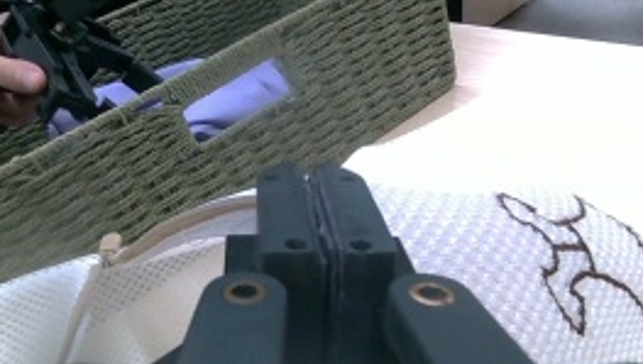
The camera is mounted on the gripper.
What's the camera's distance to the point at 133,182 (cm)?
31.7 cm
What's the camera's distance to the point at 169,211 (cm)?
33.5 cm
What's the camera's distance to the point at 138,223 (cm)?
32.6 cm
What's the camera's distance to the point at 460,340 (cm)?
6.3 cm
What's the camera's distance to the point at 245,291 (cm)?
7.2 cm
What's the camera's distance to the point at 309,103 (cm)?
37.5 cm
